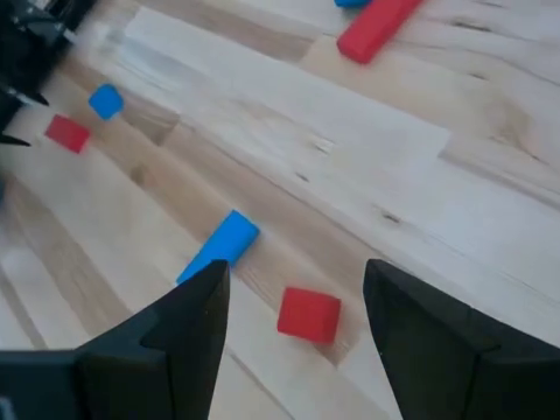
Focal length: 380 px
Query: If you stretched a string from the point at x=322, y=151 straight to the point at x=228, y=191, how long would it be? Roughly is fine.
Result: 9 cm
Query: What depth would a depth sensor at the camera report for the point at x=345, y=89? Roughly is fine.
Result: 31 cm
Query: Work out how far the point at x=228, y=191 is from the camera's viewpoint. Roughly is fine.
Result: 33 cm
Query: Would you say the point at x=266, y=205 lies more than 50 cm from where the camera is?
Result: Nope
